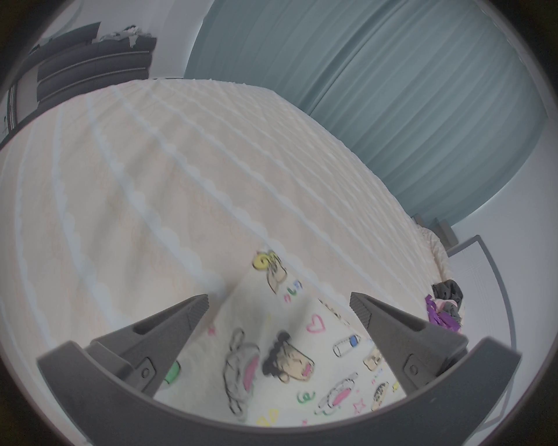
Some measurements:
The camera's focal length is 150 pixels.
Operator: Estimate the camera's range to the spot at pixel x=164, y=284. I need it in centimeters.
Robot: 10
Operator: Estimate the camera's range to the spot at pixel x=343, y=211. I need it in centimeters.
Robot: 31
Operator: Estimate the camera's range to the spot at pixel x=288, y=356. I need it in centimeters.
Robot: 11
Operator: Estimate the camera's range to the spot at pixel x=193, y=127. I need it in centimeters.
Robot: 22
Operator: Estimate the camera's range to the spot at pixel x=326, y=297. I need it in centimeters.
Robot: 17
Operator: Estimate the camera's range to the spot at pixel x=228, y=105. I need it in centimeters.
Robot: 34
